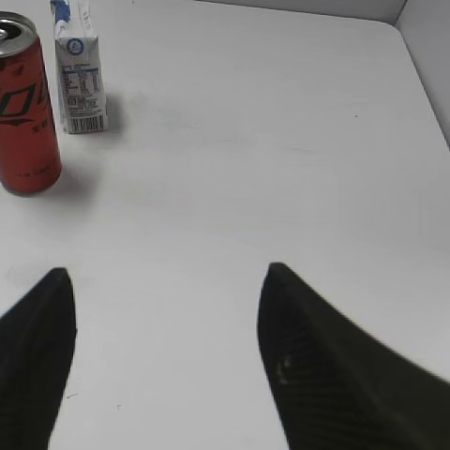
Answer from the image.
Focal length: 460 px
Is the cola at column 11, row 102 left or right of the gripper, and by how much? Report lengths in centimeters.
left: 10.6 centimeters
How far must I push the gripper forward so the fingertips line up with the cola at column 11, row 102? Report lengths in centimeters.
22.7 centimeters
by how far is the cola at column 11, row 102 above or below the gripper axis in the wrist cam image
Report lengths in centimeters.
up: 0.7 centimeters
